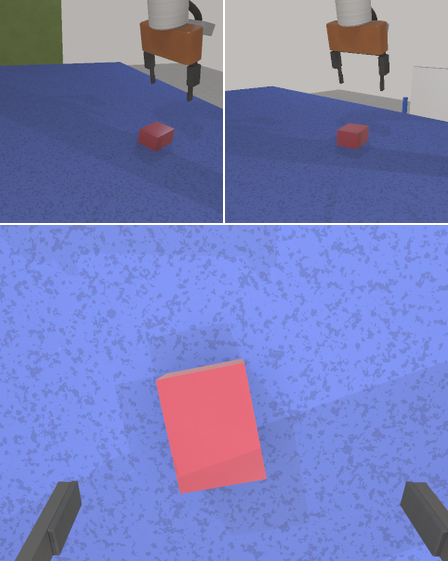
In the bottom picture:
In the direction the gripper is pointing, how far off is the block? -> About 9.4 centimeters
